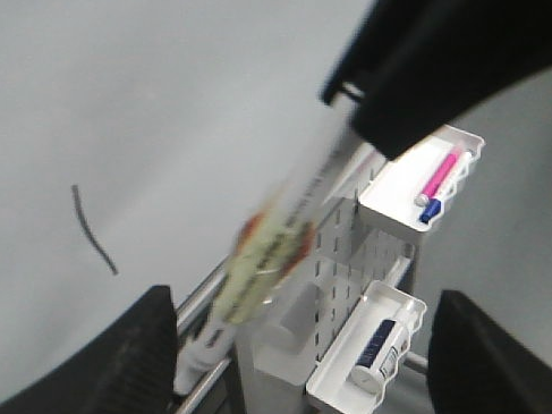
Given point (59,60) and point (278,171), the farther one from the lens is point (278,171).
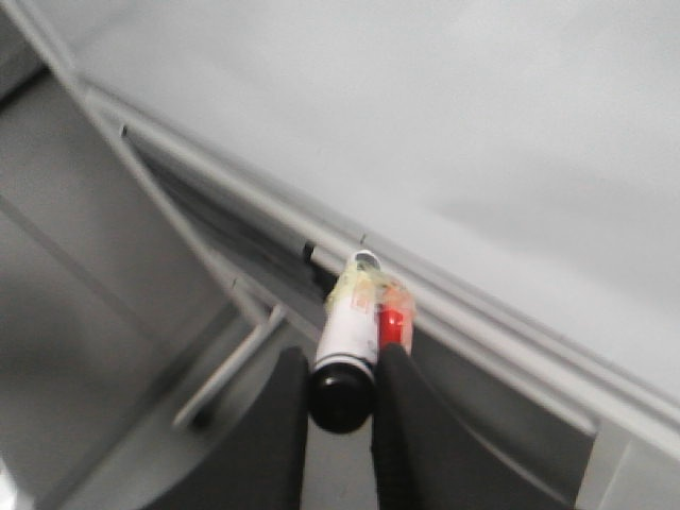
Given point (2,308) and point (366,94), the farther one from the lens is point (2,308).
